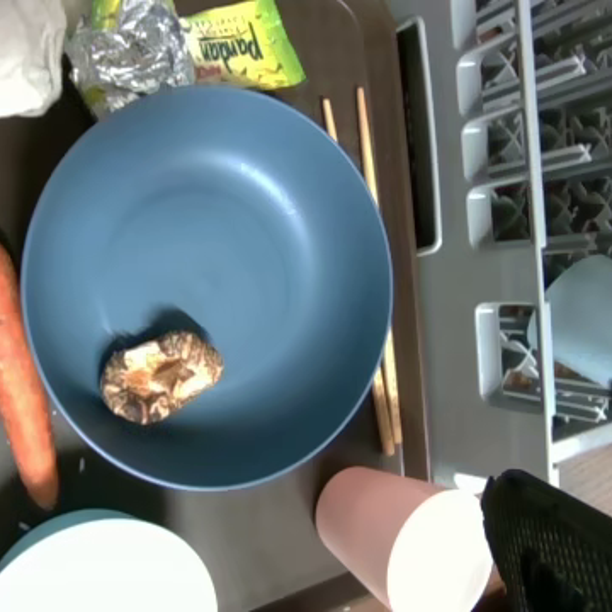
Query: Along the gripper's pointing direction, would the chopstick at [327, 109] lie beyond a 560 mm advance? Answer yes or no.
Result: no
Query: How far is the pink cup in front of your fingers, counting only the gripper's forward direction? No need to be exact.
Result: 132 mm
Query: Find the gripper displacement, left-right and up-down in the camera view, that aligns it with the chopstick at [327, 109]. No need to be exact.
Result: right: 61 mm; up: 30 mm
Query: Report the horizontal and vertical correction that brings the gripper in line with the pink cup. No need to be exact.
Result: right: 86 mm; down: 152 mm
